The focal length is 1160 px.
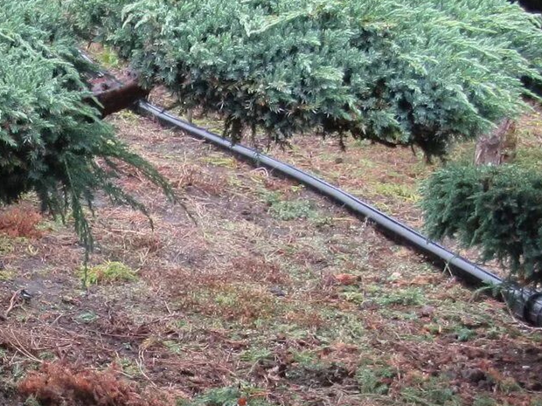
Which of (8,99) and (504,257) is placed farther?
(504,257)

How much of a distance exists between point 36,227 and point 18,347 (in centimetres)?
151

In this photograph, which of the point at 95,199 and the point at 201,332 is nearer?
the point at 201,332

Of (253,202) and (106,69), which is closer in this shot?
(106,69)

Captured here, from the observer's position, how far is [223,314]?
17.0ft

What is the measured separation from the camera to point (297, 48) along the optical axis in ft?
7.96

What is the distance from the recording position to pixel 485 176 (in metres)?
4.81

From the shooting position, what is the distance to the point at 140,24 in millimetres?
2420

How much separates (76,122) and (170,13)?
0.39 meters

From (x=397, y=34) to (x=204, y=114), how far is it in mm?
453

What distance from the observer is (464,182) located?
4800mm

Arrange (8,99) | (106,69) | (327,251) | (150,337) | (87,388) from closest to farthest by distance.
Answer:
(8,99) < (106,69) < (87,388) < (150,337) < (327,251)

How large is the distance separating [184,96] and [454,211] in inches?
100

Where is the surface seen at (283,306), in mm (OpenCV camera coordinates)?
(51, 471, 5358)

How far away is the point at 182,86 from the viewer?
2.47m

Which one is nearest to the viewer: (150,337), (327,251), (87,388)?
(87,388)

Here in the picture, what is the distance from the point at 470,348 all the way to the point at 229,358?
1.14 meters

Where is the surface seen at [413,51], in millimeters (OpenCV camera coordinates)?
(290, -314, 2450)

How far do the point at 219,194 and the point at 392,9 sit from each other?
435 centimetres

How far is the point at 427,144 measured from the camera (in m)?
2.60

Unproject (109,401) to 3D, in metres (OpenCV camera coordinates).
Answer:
(-0.57, 0.70, 4.07)

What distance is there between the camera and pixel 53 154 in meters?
2.74

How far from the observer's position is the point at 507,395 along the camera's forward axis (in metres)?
4.82
